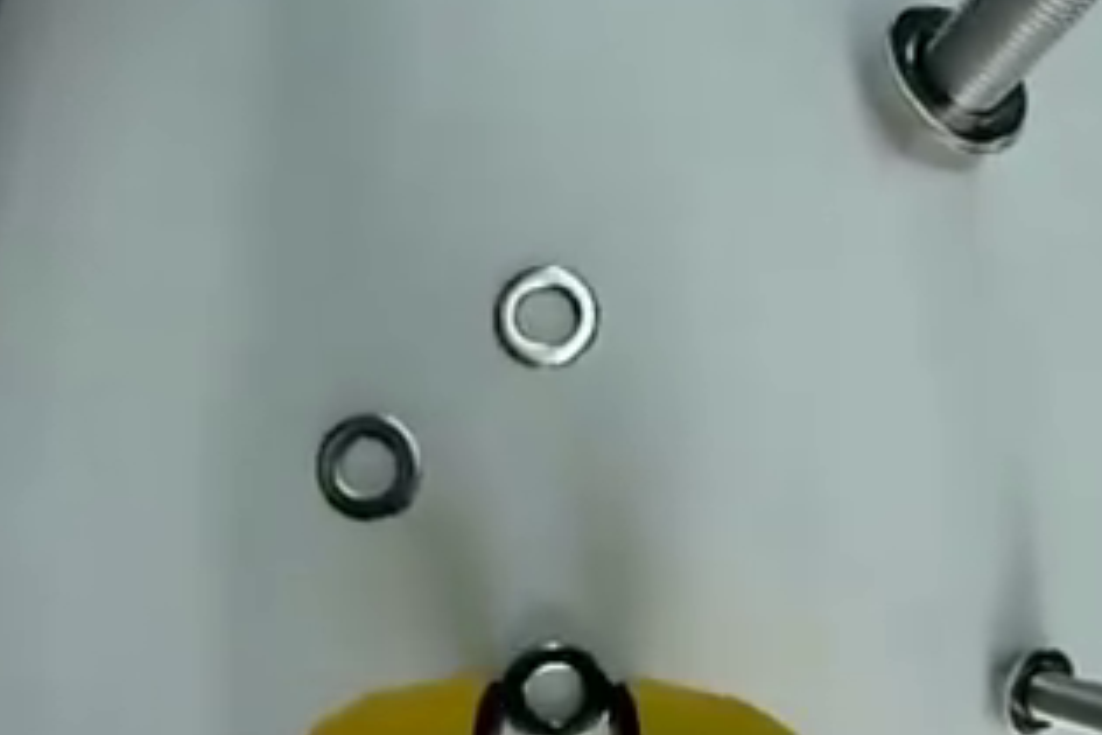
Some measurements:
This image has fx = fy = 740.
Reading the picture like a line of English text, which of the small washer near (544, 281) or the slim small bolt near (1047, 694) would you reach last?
the slim small bolt
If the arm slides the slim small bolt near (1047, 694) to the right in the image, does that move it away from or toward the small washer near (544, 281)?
away from
